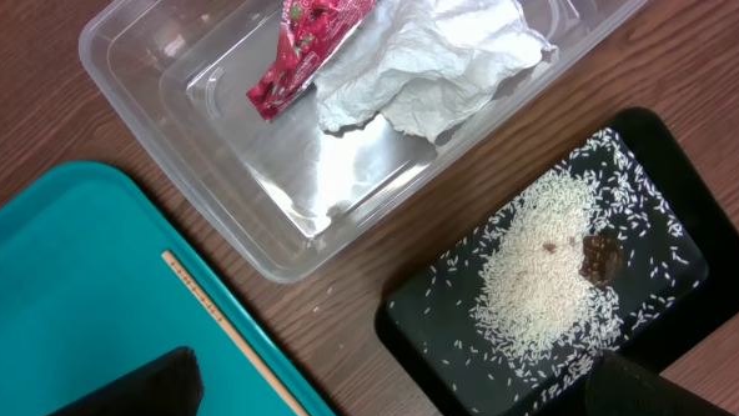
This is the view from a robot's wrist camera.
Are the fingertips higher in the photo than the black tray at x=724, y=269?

No.

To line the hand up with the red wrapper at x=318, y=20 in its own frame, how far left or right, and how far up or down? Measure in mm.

53 mm to the left; 83 mm up.

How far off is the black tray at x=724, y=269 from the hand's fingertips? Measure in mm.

About 380 mm.

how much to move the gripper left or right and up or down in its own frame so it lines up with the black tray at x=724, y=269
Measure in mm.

284 mm to the right; 108 mm down.

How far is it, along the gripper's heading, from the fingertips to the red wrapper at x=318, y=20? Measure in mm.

About 246 mm.

